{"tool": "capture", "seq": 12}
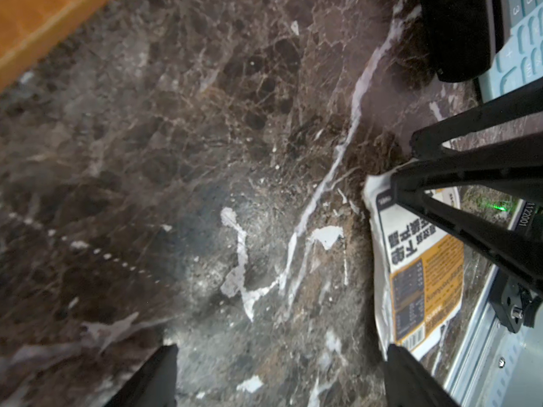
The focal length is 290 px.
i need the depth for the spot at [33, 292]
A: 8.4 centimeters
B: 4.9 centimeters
A
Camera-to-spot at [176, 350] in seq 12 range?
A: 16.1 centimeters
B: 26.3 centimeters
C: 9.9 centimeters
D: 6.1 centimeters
C
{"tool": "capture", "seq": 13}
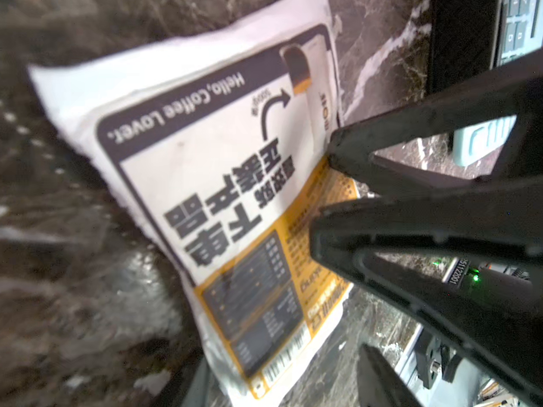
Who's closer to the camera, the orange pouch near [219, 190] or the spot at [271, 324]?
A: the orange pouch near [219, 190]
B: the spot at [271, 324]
A
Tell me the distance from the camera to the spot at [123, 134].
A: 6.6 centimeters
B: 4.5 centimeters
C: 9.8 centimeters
A
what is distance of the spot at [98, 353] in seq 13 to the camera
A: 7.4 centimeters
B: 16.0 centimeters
A
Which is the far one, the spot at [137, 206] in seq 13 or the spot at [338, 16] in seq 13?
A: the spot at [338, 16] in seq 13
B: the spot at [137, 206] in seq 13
A
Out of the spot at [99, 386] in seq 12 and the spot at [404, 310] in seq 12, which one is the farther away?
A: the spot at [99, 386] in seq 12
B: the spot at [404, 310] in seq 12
B
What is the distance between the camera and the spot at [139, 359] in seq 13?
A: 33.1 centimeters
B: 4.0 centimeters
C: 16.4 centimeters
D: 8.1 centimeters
D
